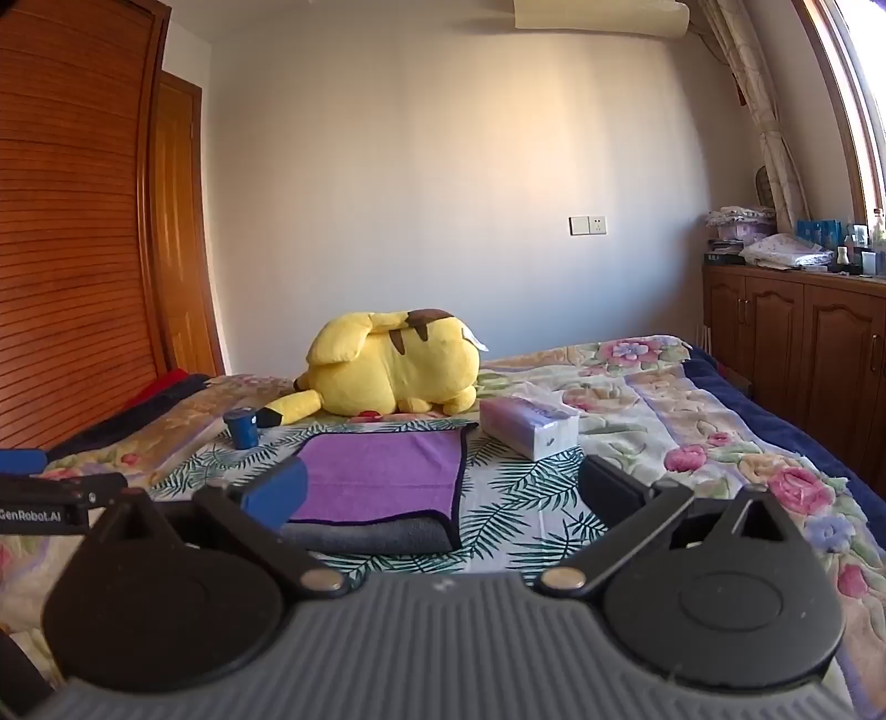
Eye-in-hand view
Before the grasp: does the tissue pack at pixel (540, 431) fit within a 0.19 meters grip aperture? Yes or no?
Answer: yes
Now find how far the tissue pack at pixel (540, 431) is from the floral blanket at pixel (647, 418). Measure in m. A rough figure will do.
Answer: Approximately 0.28 meters.
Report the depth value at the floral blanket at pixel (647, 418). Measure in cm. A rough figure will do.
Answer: It's roughly 69 centimeters from the lens.
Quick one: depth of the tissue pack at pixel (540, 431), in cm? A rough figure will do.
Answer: 56 centimeters from the camera.
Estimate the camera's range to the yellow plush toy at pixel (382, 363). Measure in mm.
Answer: About 872 millimeters.
